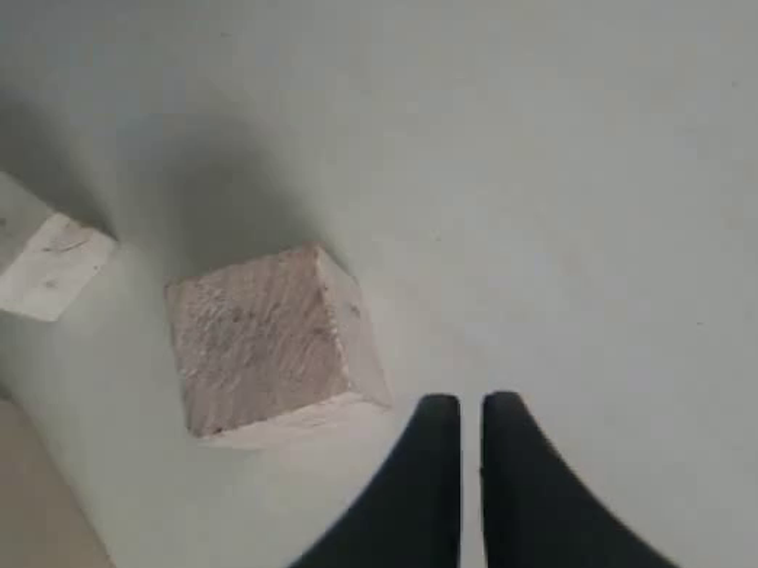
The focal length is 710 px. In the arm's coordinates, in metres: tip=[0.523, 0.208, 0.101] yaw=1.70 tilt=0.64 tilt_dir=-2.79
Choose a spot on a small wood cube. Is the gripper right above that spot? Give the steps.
Small wood cube: pixel (272, 334)
Spot straight below the gripper: (520, 447)
Gap right in the image ≈ -0.072 m
Gap up in the image ≈ 0.031 m
Image right, in the arm's axes = (cos(yaw), sin(yaw)) = (cos(1.70), sin(1.70)) = (-0.129, 0.992)
Image up, in the arm's axes = (-sin(yaw), cos(yaw)) = (-0.992, -0.129)
Move = gap right × image right + gap up × image up = -0.072 × (-0.129, 0.992) + 0.031 × (-0.992, -0.129) = (-0.021, -0.075) m
Target = tip + move = (0.523, 0.208) + (-0.021, -0.075) = (0.502, 0.133) m
Length of the move = √((-0.021)² + (-0.075)²) = 0.078 m
Lined up (within 0.02 m)? 0.078 ≥ 0.02, so no
